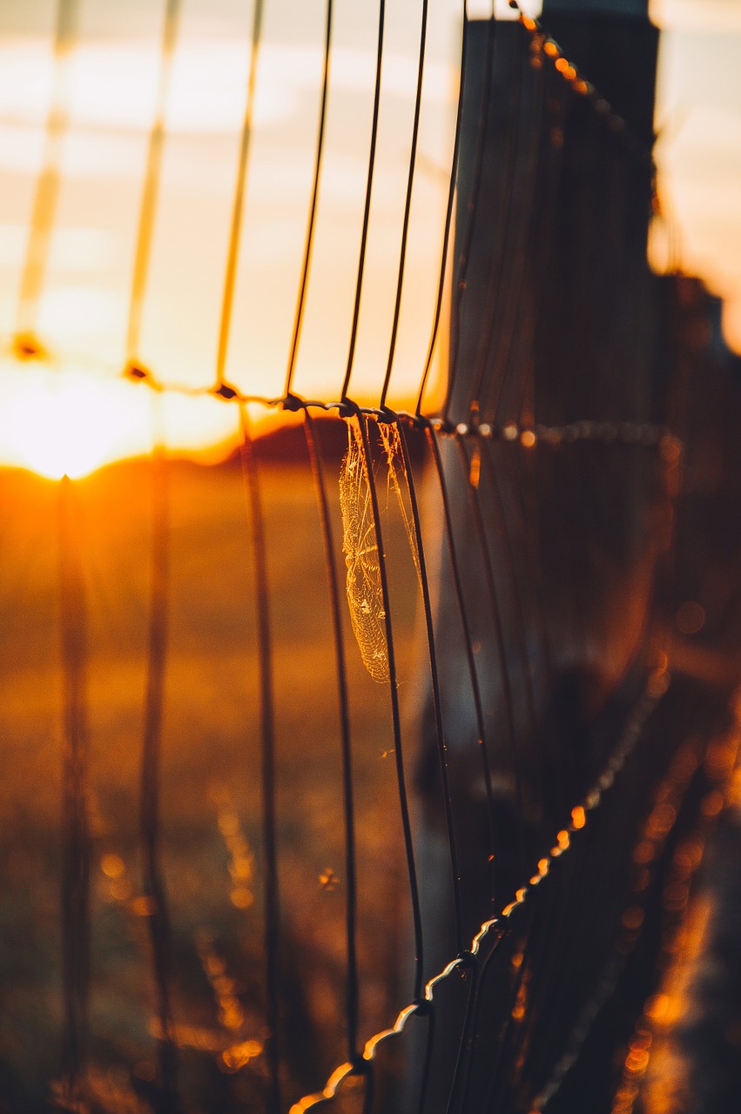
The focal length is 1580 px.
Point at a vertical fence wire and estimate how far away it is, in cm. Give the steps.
Location: (345, 730)
Endpoints: (309, 413), (358, 1055)
Span in the image = √((358 - 309)² + (1055 - 413)²) = 644 px
Real span ≈ 17.0 cm
Depth = focal length · real span / span in the image = 1580 · 17.0 / 644 = 41.7 cm
